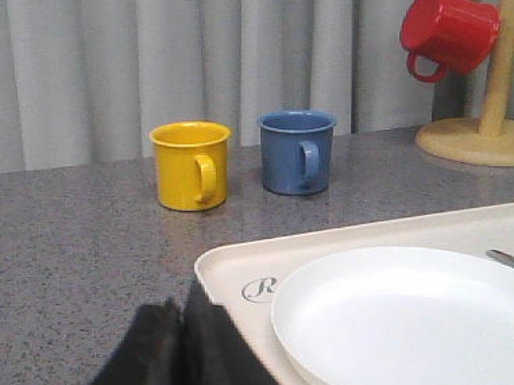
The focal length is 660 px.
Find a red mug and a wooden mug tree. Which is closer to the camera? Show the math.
Red mug: pixel (448, 29), depth ≈ 68.0 cm
Wooden mug tree: pixel (490, 139), depth ≈ 75.8 cm
Depths: 68.0 < 75.8
Closer: red mug
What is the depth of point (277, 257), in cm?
52.9
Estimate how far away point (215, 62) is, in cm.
80.2
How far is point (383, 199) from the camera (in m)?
0.64
